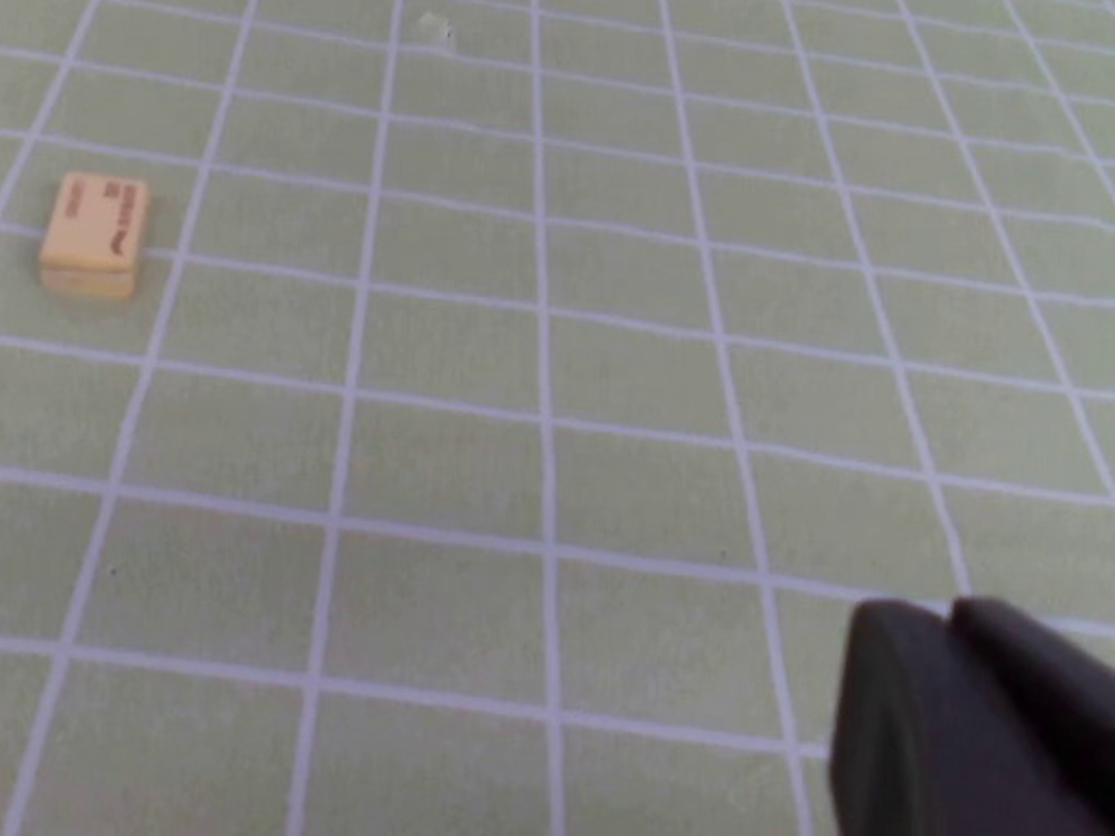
[INFO] the pale yellow eraser at x=94, y=239 depth: 0.327 meters
[INFO] the pale yellow eraser at x=94, y=239 width estimate: 0.023 meters
